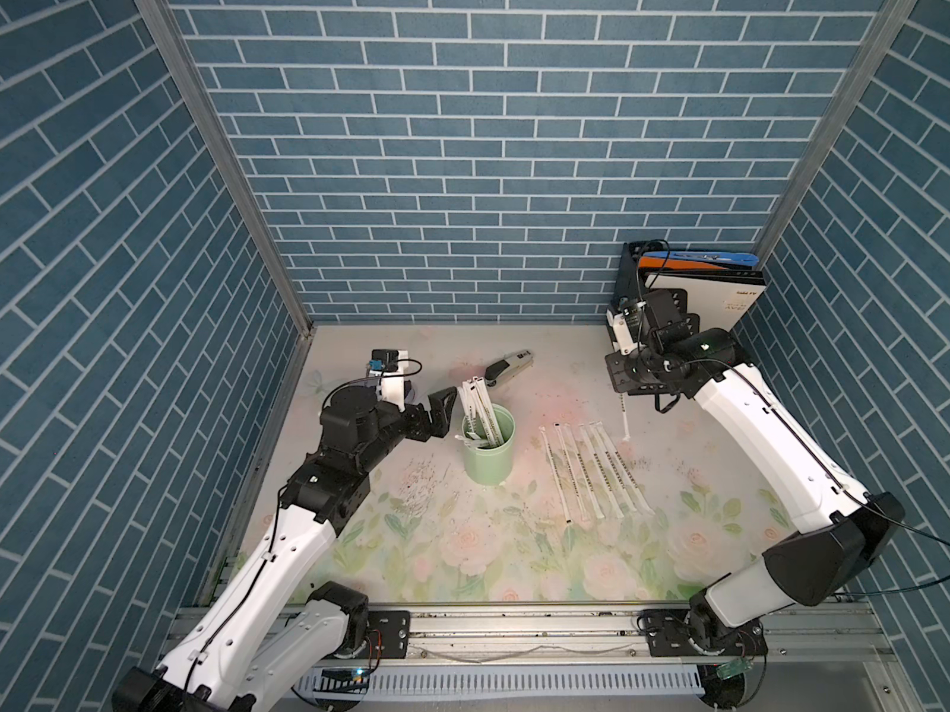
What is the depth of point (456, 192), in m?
0.970
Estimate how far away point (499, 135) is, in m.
0.874
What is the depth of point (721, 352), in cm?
52.1
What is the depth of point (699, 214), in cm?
101.8
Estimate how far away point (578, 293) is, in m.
1.197
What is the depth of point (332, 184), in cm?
95.6
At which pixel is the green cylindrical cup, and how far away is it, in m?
(491, 465), 0.874 m
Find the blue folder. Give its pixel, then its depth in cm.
(727, 260), 97.1 cm
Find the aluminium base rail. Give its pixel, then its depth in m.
(794, 633), 0.773 m
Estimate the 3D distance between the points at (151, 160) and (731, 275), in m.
1.101
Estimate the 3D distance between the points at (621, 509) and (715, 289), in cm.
50.3
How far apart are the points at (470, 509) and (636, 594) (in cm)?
34.8
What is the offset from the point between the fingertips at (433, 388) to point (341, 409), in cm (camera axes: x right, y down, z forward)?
-8.3, 1.2, -20.6
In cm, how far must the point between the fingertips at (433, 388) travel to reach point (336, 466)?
22.4
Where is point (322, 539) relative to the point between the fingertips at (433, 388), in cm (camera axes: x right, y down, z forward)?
-9.1, 15.6, -24.6
